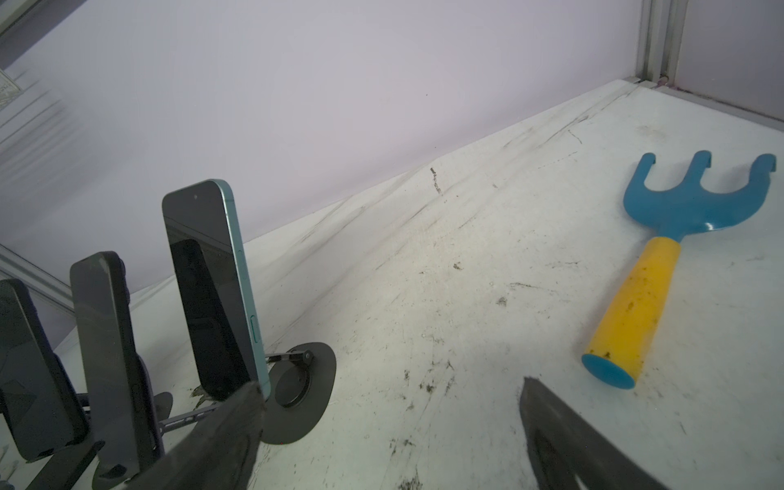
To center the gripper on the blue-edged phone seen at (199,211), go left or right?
Should be left.
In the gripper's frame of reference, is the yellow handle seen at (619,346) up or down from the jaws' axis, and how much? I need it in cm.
It's 3 cm down.
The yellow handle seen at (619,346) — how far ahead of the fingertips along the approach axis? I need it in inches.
About 2 in.
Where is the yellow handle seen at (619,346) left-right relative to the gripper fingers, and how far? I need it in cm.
That's 13 cm to the right.
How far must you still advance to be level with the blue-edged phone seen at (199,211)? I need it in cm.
About 11 cm, forward only.
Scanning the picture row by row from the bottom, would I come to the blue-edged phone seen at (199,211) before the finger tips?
No.
